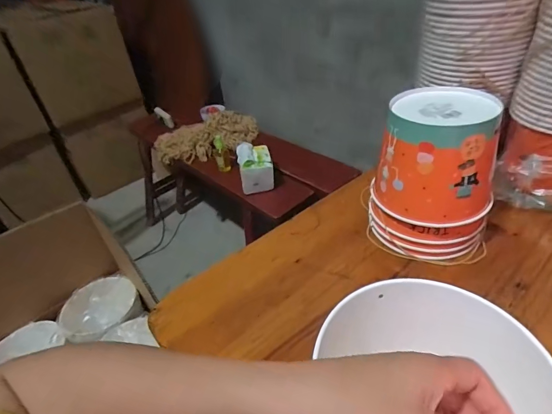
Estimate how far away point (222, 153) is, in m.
1.094
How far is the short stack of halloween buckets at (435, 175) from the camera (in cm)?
47.9
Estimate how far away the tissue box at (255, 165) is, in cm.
102.9
